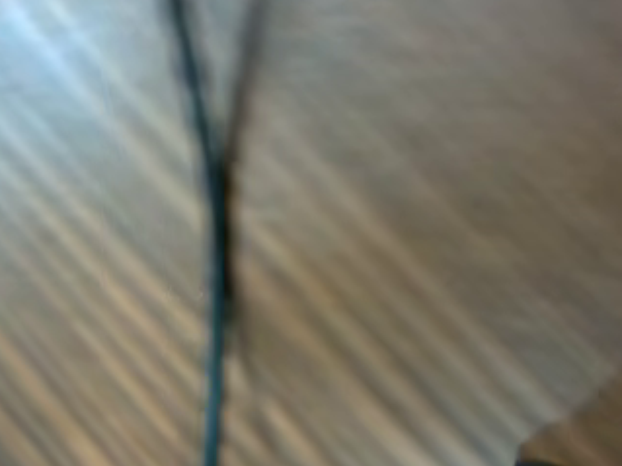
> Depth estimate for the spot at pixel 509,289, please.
about 9.2 cm
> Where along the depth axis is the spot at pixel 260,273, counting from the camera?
about 10.8 cm
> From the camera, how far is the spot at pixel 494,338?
about 9.5 cm
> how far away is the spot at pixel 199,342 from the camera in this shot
about 11.9 cm
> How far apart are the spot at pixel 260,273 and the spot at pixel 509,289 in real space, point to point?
about 3.9 cm
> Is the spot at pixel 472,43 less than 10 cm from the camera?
yes
